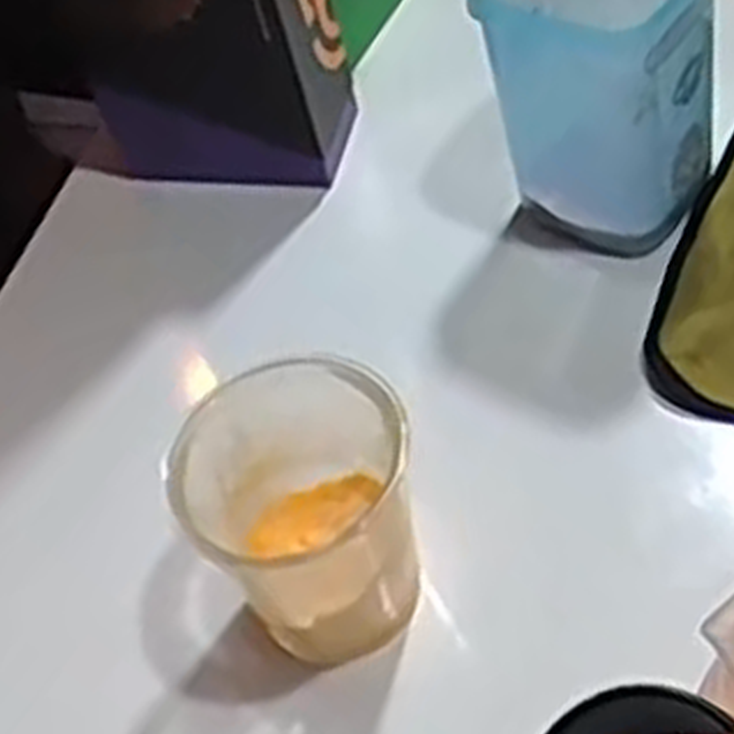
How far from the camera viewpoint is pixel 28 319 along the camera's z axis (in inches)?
28.37

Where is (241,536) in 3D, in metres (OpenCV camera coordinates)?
(-0.048, 0.065, 0.585)

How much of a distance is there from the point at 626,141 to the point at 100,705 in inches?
12.36

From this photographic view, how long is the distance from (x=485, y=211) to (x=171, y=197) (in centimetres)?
16.5

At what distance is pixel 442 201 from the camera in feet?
2.392

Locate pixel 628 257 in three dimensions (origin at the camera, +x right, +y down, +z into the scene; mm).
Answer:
(125, -52, 681)

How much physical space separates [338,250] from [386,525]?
19.2cm

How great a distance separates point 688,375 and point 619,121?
0.381 ft

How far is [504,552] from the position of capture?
0.686 m

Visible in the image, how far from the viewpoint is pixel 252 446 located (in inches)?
22.73

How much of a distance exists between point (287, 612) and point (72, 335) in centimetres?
21.1

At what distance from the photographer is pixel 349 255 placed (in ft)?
2.393

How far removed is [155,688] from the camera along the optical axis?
1.997 feet

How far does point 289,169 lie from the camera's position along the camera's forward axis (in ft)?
2.469

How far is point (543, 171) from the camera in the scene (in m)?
0.658

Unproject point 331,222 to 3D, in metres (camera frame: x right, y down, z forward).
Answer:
(-0.018, -0.073, 0.738)

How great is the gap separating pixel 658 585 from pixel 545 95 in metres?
0.235

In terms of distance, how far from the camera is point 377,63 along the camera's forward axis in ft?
2.601
